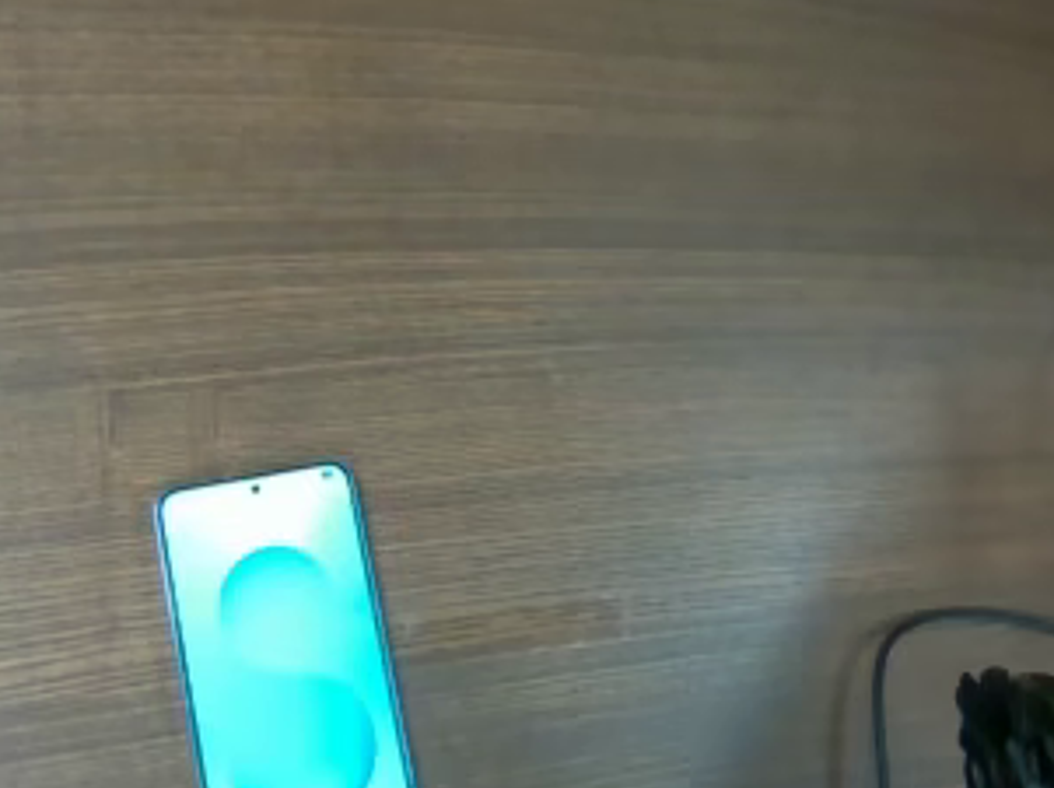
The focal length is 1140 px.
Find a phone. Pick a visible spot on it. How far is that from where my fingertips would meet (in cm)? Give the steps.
Where the fingertips would meet: at (456, 727), depth: about 9.5 cm
Phone: at (260, 537), depth: about 39.3 cm
Ahead = object depth - fingertip depth = 39.3 - 9.5 = 29.8 cm
Right of the fingertips: about -7.1 cm
Down from the fingertips: about 4.0 cm
Total distance = sqrt(ahead^2 + right^2 + down^2) = sqrt(29.8^2 + (-7.1)^2 + 4.0^2) = 30.9 cm
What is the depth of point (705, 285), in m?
0.492
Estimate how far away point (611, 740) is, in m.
0.427
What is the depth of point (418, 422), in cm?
43.2
